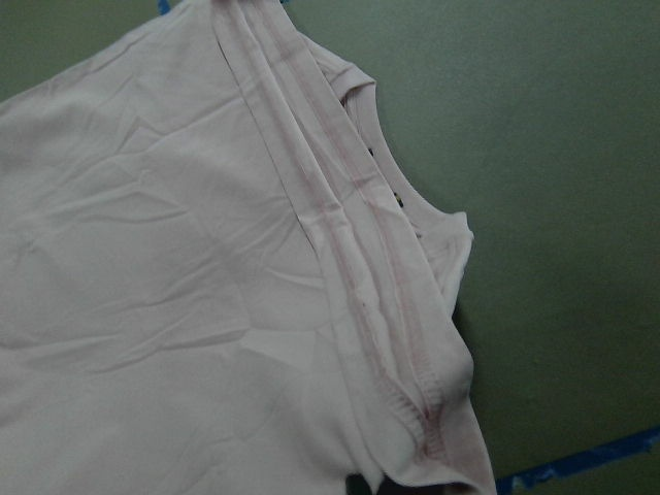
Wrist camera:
Which one's nearer, the point at (151, 243) or the point at (491, 266)?
=> The point at (491, 266)
Let me know the depth of the point at (300, 204).
=> Around 33.5cm
Seen from the camera, which is farther off, the point at (592, 472) or the point at (562, 36)?
=> The point at (562, 36)
